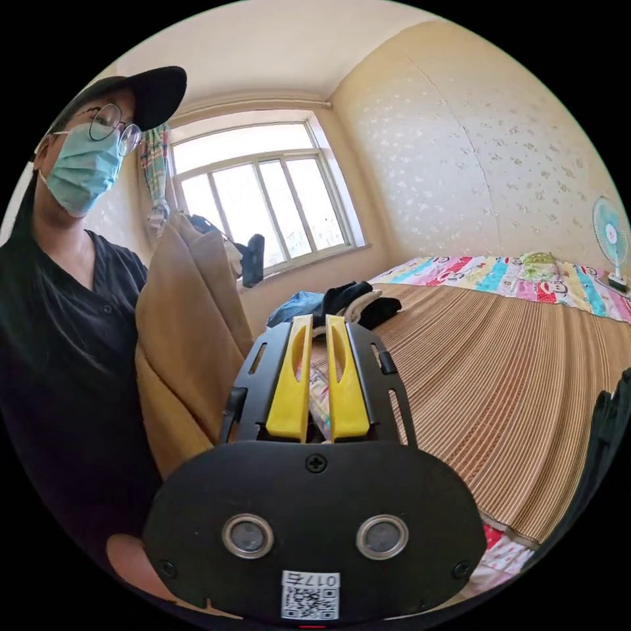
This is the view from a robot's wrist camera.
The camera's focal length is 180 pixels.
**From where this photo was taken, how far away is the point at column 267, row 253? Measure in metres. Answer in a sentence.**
The scene depth at the point at column 267, row 253 is 2.01 m.

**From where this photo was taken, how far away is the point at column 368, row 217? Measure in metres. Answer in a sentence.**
The scene depth at the point at column 368, row 217 is 2.14 m.

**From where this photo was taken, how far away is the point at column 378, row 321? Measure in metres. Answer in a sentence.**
The scene depth at the point at column 378, row 321 is 0.85 m.

